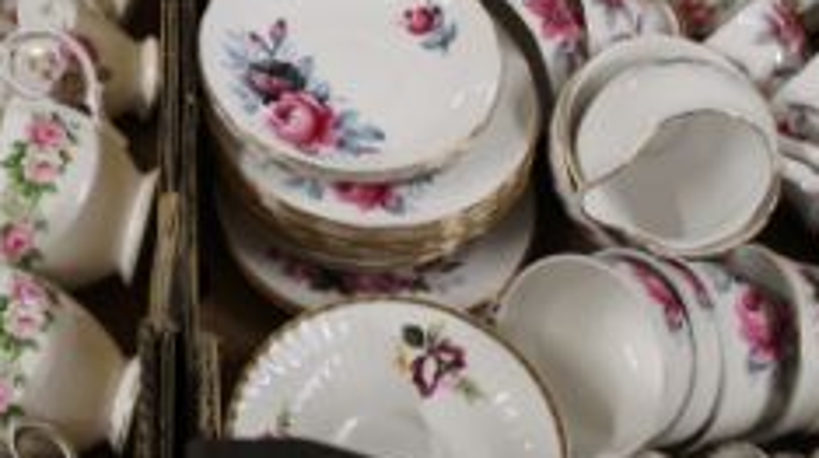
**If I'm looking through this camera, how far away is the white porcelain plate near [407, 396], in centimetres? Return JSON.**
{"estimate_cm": 82.5}

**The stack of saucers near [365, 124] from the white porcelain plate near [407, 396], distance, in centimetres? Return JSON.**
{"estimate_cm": 12.5}

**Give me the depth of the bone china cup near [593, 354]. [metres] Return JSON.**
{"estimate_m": 0.848}

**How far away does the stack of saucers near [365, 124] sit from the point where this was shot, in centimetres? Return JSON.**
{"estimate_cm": 87.3}

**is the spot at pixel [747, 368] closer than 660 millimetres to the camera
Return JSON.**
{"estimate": false}

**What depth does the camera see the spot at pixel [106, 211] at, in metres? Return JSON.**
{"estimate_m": 0.842}

